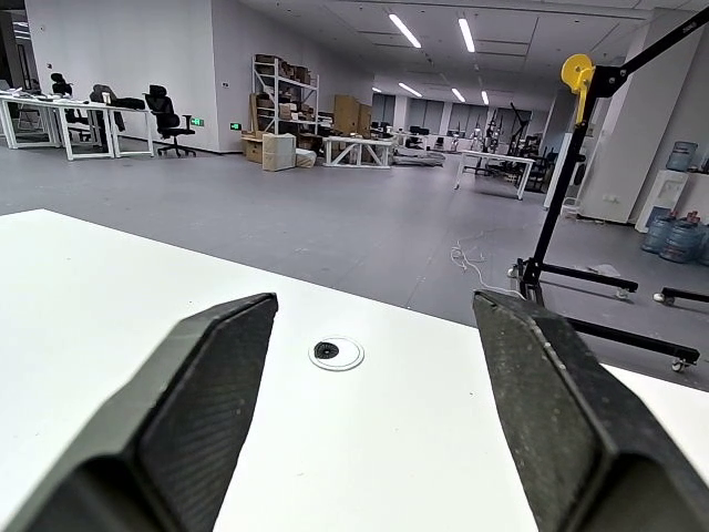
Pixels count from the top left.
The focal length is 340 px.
Range to the spot at pixel <409, 495> in millimeters? Format: JSON
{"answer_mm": 233}
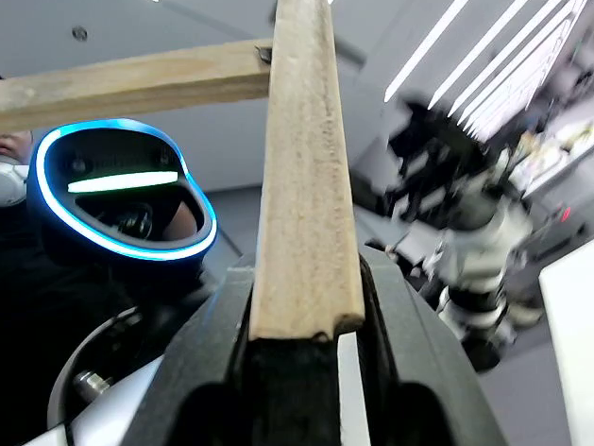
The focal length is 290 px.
Range to the spot at pixel <331, 243> in millimeters? Format: JSON
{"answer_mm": 68}
